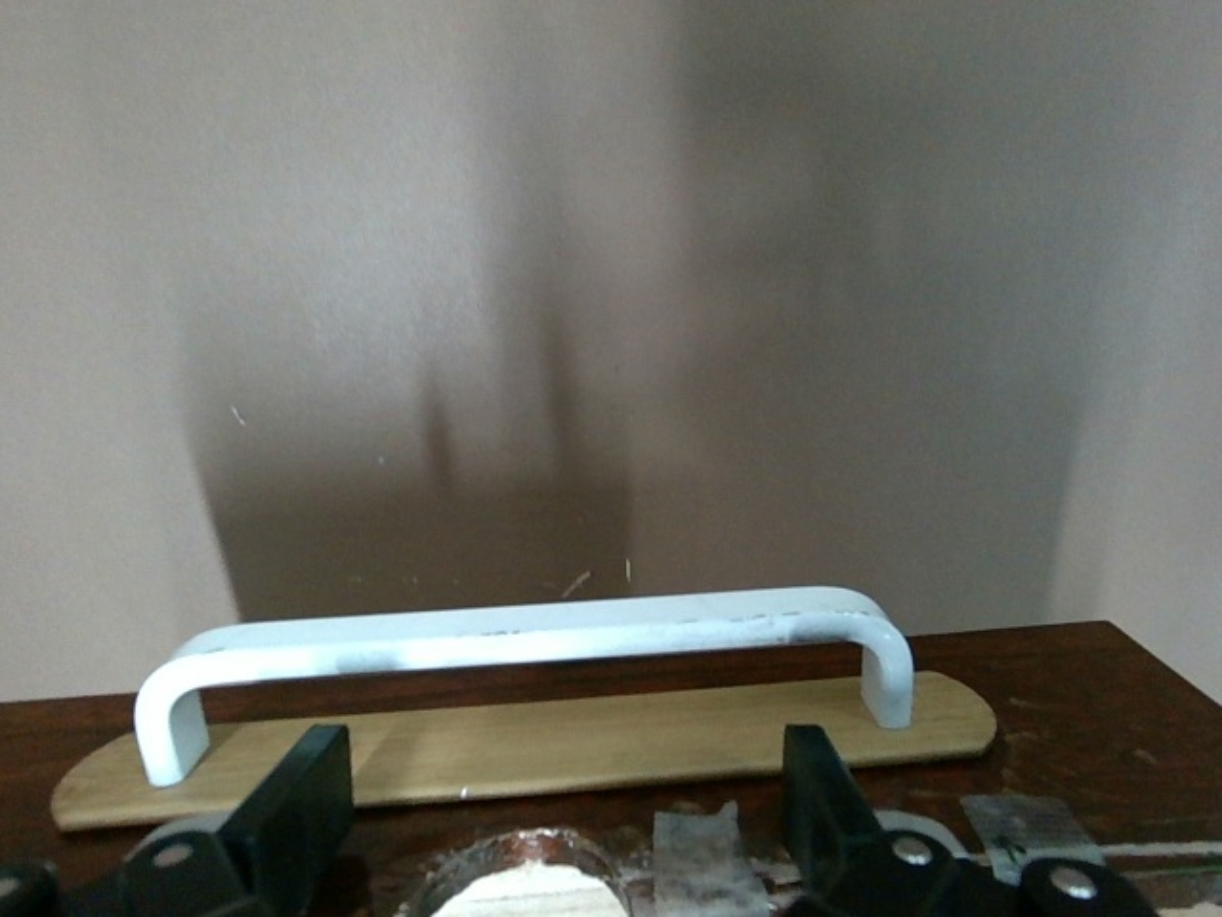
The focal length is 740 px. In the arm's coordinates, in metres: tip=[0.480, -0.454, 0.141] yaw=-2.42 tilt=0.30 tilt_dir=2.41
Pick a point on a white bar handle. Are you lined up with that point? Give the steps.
White bar handle: pixel (608, 629)
Where the gripper would land: (570, 746)
Gap right in the image: about 0.010 m
Gap up in the image: about 0.028 m
Image right, in the arm's axes = (cos(yaw), sin(yaw)) = (cos(-2.42), sin(-2.42)) = (-0.751, -0.661)
Image up, in the arm's axes = (-sin(yaw), cos(yaw)) = (0.661, -0.751)
Move = gap right * image right + gap up * image up = 0.010 * (-0.751, -0.661) + 0.028 * (0.661, -0.751) = (0.011, -0.028) m
New position = tip + move = (0.480, -0.454) + (0.011, -0.028) = (0.491, -0.482) m
Length of the move = sqrt(0.011^2 + (-0.028)^2) = 0.030 m
Lined up (within 0.02 m)? 0.030 >= 0.02, so no
